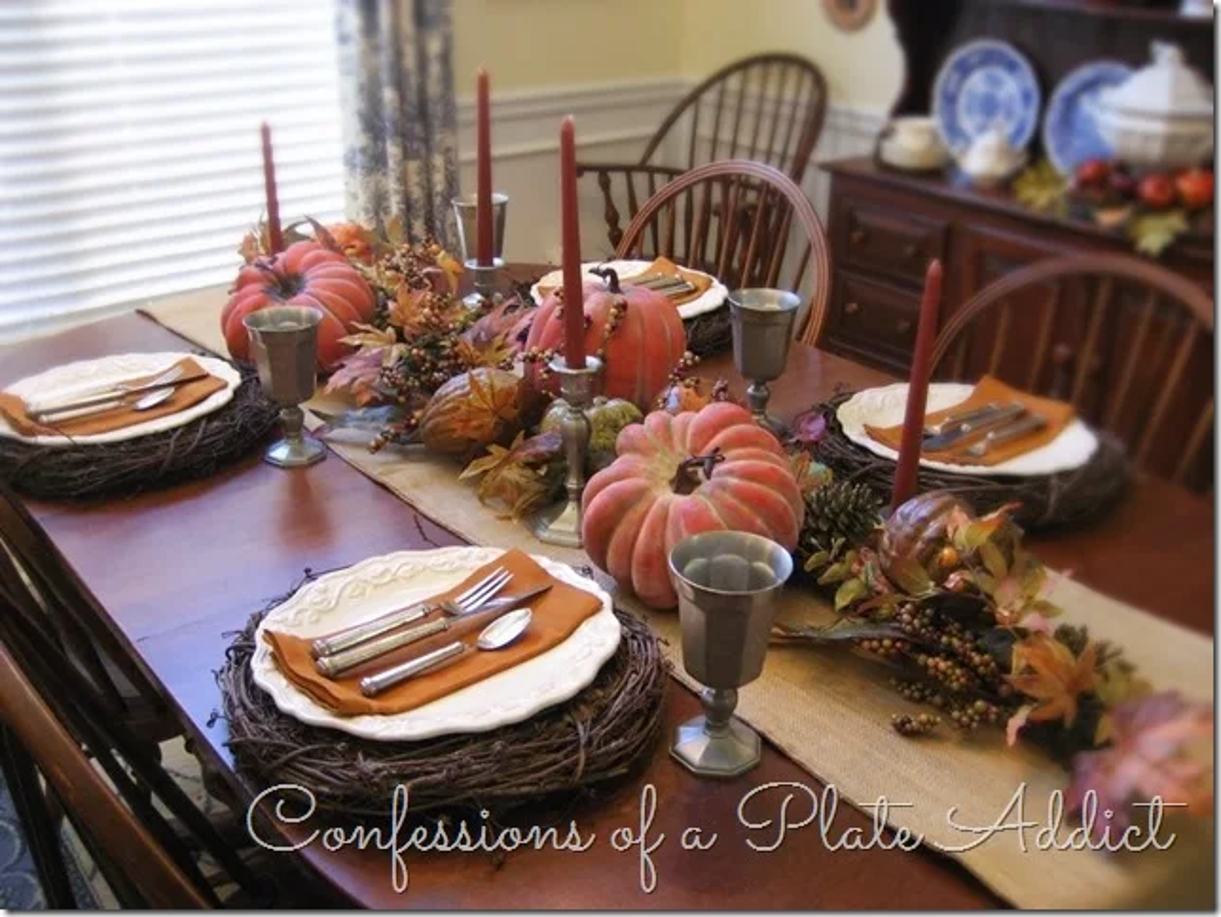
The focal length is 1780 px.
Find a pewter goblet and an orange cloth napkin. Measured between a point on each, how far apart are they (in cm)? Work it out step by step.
Pewter goblet: pixel (725, 639), depth ~ 124.9 cm
Orange cloth napkin: pixel (454, 675), depth ~ 135.1 cm
Gap in the image plane ~ 20.2 cm
Depth gap = 135.1 - 124.9 = 10.2 cm
Straight-line distance = sqrt(gap in the image plane**2 + depth gap**2) = sqrt(20.2**2 + 10.2**2) = 22.6 cm
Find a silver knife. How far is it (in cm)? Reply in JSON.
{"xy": [412, 635], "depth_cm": 139.2}
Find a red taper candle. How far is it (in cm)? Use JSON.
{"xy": [918, 389], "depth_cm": 123.3}
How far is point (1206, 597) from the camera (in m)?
0.926
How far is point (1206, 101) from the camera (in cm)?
87.3
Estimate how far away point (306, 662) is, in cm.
135.5
